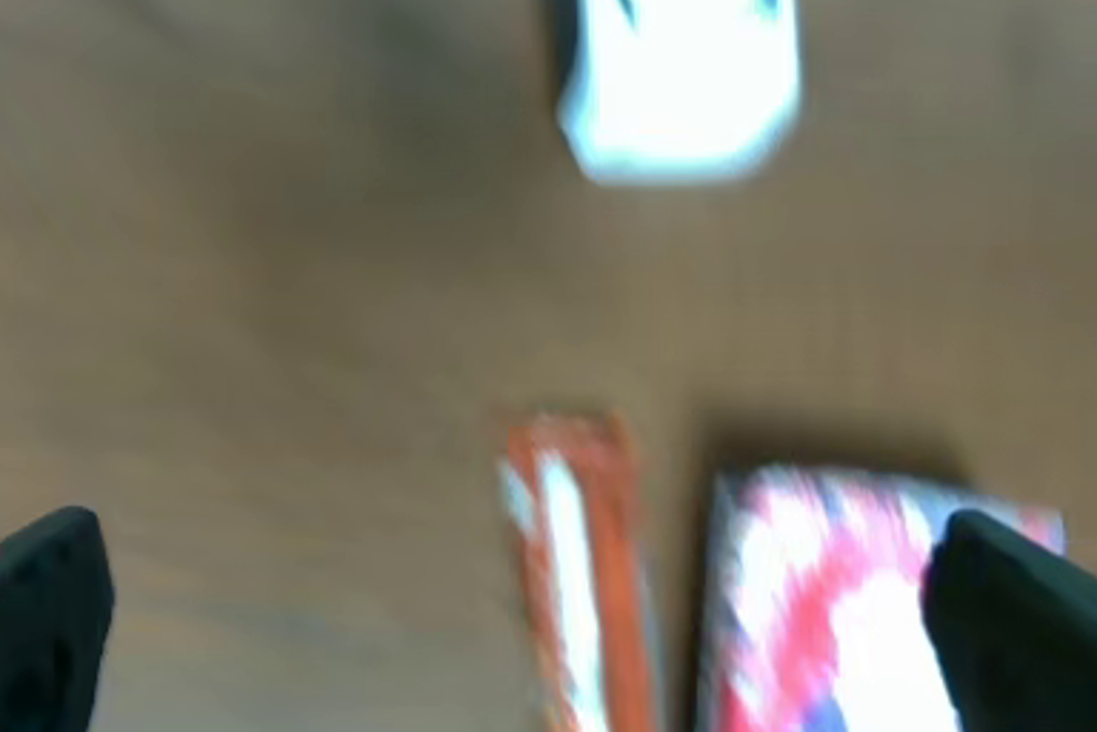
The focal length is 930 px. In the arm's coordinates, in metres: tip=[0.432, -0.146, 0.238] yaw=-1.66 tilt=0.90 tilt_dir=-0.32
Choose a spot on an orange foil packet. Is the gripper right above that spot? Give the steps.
Orange foil packet: pixel (569, 458)
Going straight down, the gripper lands at: (308, 609)
Gap right in the image: about 0.094 m
Gap up in the image: about 0.057 m
Image right, in the arm's axes = (cos(yaw), sin(yaw)) = (cos(-1.66), sin(-1.66)) = (-0.089, -0.996)
Image up, in the arm's axes = (-sin(yaw), cos(yaw)) = (0.996, -0.089)
Move = gap right * image right + gap up * image up = 0.094 * (-0.089, -0.996) + 0.057 * (0.996, -0.089) = (0.048, -0.099) m
Target = tip + move = (0.432, -0.146) + (0.048, -0.099) = (0.480, -0.245) m
Distance to move = sqrt(0.048^2 + (-0.099)^2) = 0.110 m
Lined up (within 0.02 m)? 0.110 >= 0.02, so no
